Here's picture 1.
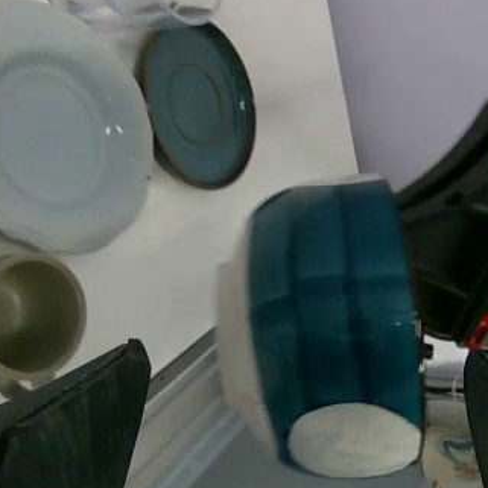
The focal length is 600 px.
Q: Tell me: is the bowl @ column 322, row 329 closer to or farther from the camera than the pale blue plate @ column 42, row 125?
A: Closer
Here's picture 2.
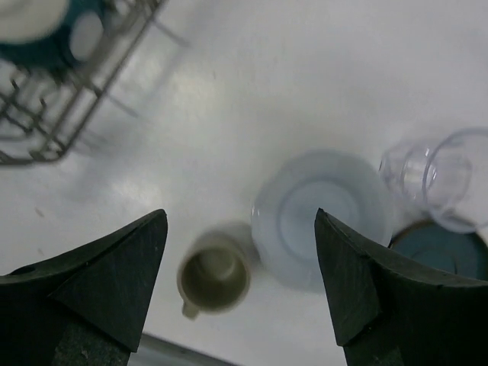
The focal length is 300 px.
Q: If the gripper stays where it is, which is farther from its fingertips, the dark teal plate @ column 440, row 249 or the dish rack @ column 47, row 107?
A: The dark teal plate
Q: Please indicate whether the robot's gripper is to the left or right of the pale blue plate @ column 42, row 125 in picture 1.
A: Right
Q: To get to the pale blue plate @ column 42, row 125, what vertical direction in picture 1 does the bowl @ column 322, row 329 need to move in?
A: Up
